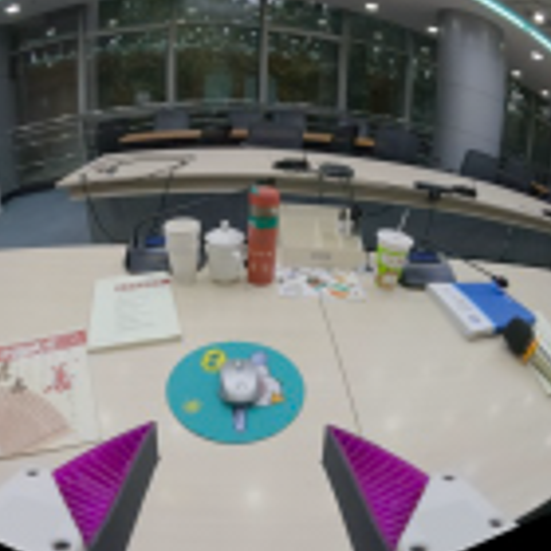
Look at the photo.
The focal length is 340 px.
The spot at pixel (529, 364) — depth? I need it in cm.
approximately 61.8 centimetres
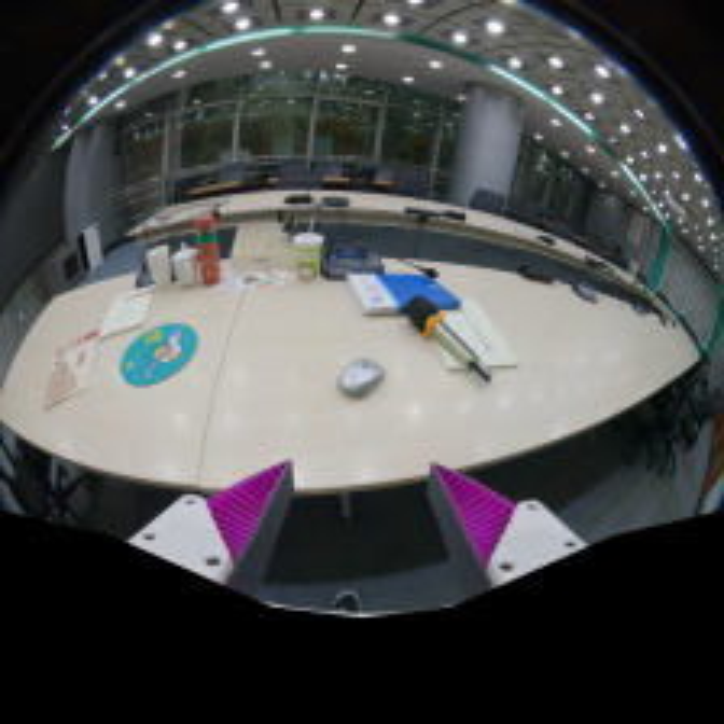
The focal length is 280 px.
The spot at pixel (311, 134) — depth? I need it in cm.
approximately 386.4 centimetres
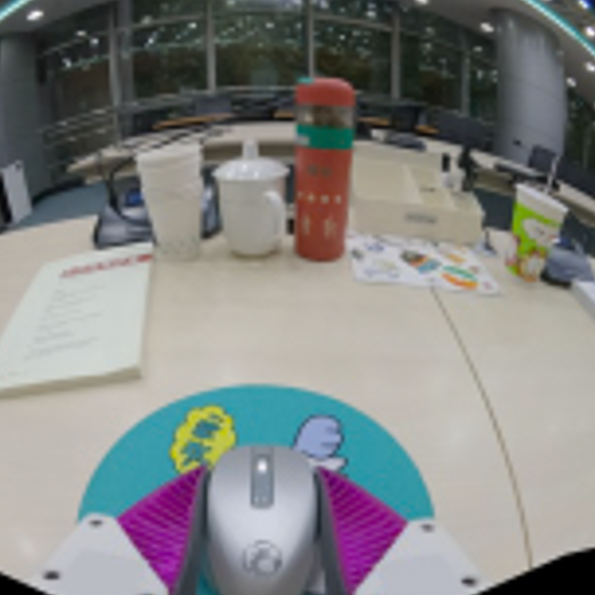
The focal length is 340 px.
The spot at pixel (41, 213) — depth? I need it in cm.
approximately 313.0 centimetres
